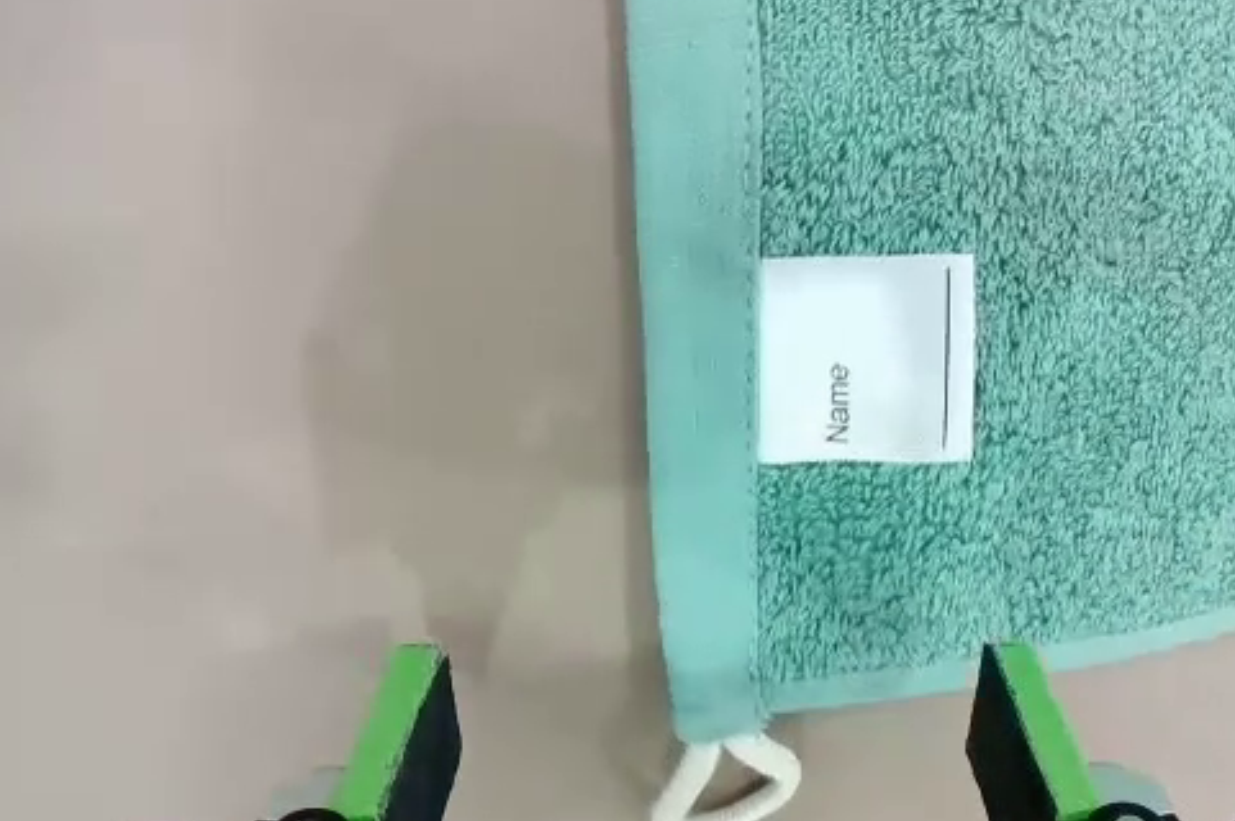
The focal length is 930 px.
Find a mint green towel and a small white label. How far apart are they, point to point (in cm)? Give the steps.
Mint green towel: at (1154, 52), depth ~ 12.5 cm
Small white label: at (863, 334), depth ~ 13.7 cm
Gap in the image plane ~ 6.5 cm
Depth gap = 13.7 - 12.5 = 1.2 cm
Distance = sqrt(gap in the image plane**2 + depth gap**2) = sqrt(6.5**2 + 1.2**2) = 6.6 cm
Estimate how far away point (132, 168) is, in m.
0.116
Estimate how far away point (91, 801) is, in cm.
15.8
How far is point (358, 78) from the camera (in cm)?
11.6
